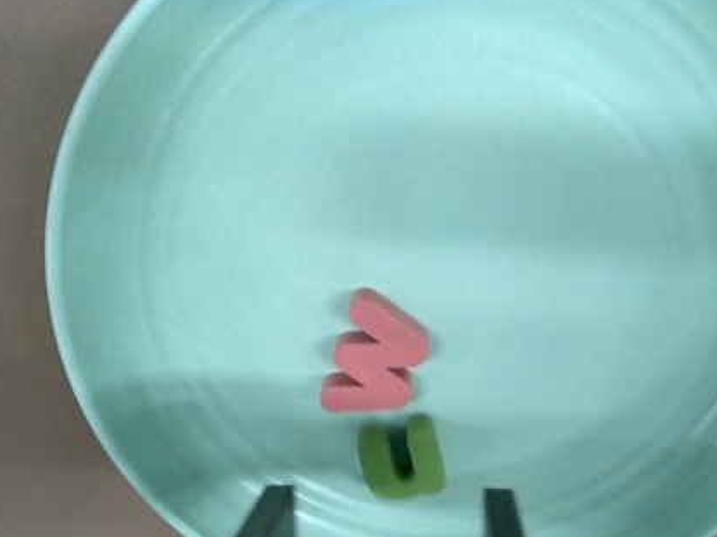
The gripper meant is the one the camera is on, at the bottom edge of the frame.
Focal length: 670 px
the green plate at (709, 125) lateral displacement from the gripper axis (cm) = right by 8
